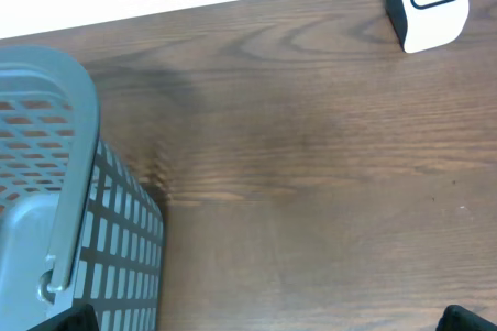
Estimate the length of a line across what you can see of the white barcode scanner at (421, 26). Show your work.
Actual size ≈ 9.6 cm
Edges: (394, 26), (463, 26)
Size in the image = 463 - 394 = 69 px
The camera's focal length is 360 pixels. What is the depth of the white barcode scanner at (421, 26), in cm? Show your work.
Depth = focal length × actual size / size in the image = 360 × 9.6 / 69 = 50.1 cm
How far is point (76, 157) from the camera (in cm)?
22.8
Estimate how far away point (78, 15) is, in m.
0.60
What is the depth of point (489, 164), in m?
0.49
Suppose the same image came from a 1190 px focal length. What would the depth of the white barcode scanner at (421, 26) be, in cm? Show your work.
Depth = focal length × actual size / size in the image = 1190 × 9.6 / 69 = 165.6 cm
